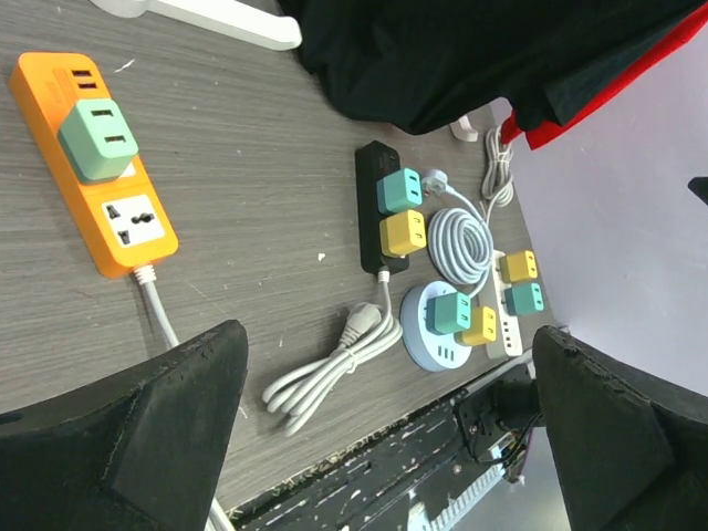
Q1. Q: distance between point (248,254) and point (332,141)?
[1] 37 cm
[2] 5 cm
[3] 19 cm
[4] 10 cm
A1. 3

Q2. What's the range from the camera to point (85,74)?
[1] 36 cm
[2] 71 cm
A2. 1

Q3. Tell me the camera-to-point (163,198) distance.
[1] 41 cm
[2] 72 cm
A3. 1

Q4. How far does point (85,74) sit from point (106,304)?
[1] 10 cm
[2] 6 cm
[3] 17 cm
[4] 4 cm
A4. 3

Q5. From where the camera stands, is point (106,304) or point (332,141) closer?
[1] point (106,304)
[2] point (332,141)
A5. 1

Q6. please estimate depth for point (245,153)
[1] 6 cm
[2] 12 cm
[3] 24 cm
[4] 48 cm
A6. 4

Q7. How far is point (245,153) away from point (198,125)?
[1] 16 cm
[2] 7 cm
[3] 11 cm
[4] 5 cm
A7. 4

